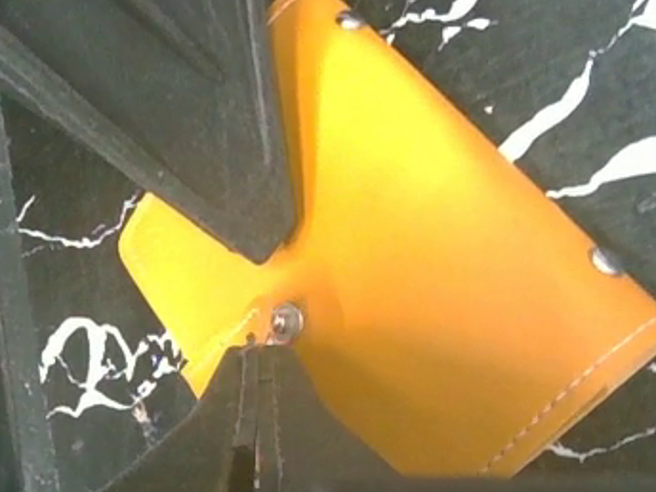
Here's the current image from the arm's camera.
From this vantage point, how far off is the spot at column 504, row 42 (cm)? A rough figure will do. It's about 17 centimetres away.
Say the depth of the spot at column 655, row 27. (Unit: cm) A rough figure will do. About 15 centimetres from the camera.
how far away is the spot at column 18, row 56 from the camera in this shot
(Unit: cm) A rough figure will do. Maybe 13 centimetres.
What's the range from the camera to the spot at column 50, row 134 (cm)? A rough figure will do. Somewhere near 24 centimetres.
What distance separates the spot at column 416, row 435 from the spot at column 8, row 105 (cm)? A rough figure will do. Close to 17 centimetres.
